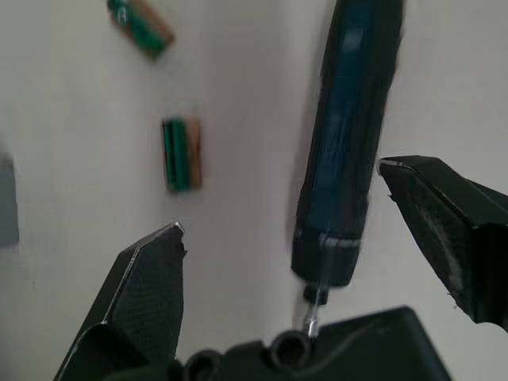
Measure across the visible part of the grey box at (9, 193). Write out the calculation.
True size ≈ 7.0 cm
Endpoints: (9, 156), (9, 245)
Size in the image = 245 - 156 = 89 px
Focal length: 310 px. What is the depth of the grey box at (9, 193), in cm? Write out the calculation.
Distance = focal length * true size / size in the image = 310 * 7.0 / 89 = 24.4 cm
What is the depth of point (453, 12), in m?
0.170
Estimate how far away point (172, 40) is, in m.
0.205
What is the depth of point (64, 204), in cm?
23.1
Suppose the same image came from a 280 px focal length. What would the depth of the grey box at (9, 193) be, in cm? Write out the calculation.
Distance = focal length * true size / size in the image = 280 * 7.0 / 89 = 22.0 cm
